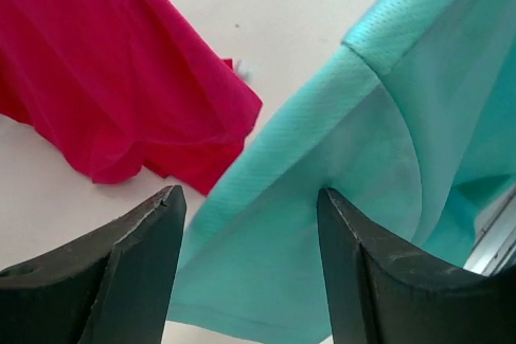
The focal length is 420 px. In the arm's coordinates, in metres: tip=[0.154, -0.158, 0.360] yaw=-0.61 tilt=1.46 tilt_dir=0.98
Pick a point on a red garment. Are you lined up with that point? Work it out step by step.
Red garment: pixel (56, 33)
Where the gripper would land if lowered straight down: (249, 195)
Error right in the picture ≈ -0.210 m
Error up in the picture ≈ 0.233 m
Picture right, in the arm's axes = (cos(yaw), sin(yaw)) = (cos(-0.61), sin(-0.61)) = (0.820, -0.573)
Picture up, in the arm's axes = (-sin(yaw), cos(yaw)) = (0.573, 0.820)
Move = error right × picture right + error up × picture up = -0.210 × (0.820, -0.573) + 0.233 × (0.573, 0.820) = (-0.039, 0.311) m
New position = tip + move = (0.154, -0.158) + (-0.039, 0.311) = (0.115, 0.153) m
Length of the move = √((-0.039)² + 0.311²) = 0.313 m
Lined up (within 0.02 m)? 0.313 ≥ 0.02, so no
